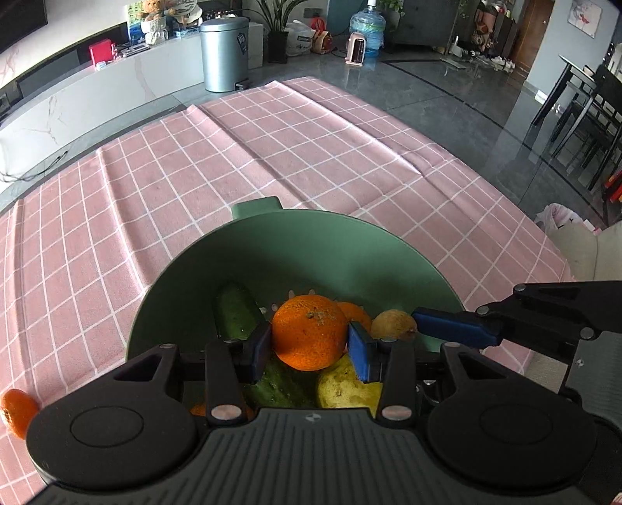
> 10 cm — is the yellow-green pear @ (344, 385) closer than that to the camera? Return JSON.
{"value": false}
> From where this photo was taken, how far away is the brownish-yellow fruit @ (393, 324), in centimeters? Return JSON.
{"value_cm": 16.0}
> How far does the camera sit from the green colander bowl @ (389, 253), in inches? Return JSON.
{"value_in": 7.5}
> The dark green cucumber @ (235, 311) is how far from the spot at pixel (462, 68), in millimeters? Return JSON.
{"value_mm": 3462}
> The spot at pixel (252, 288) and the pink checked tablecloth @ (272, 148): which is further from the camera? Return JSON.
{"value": "pink checked tablecloth @ (272, 148)"}
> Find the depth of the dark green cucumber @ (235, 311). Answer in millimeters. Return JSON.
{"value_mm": 178}
